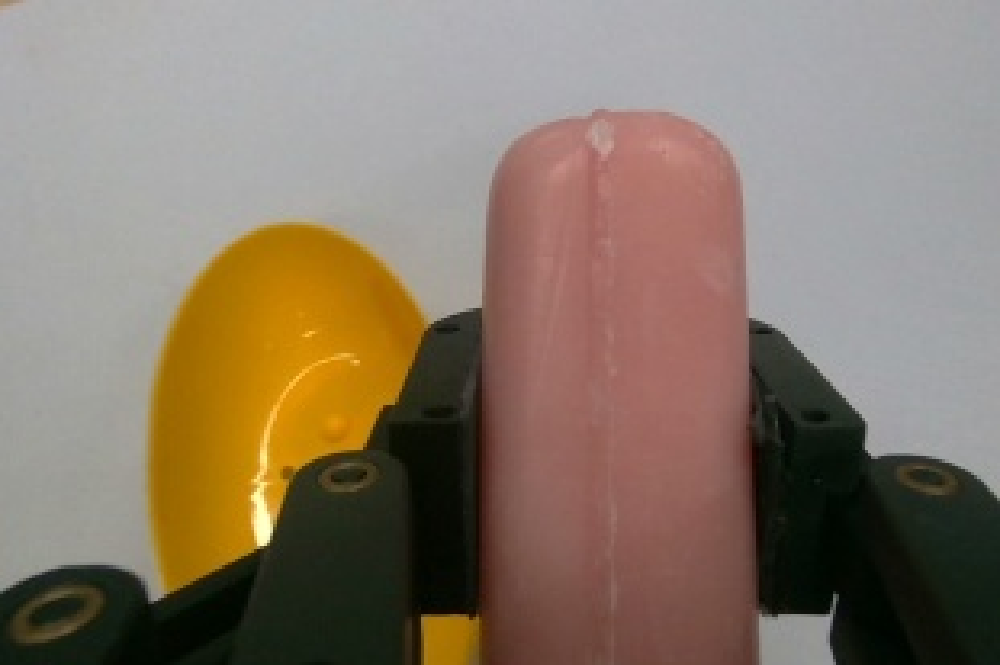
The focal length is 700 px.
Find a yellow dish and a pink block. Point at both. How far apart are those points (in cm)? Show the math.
Yellow dish: at (300, 326), depth ≈ 18.6 cm
Pink block: at (615, 396), depth ≈ 7.9 cm
Offset in the image plane ≈ 7.6 cm
Depth offset = 18.6 - 7.9 = 10.7 cm
Straight-line distance = √(offset in the image plane² + depth offset²) = √(7.6² + 10.7²) = 13.1 cm
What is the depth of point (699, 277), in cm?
8.3
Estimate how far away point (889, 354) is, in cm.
22.4
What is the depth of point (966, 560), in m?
0.06
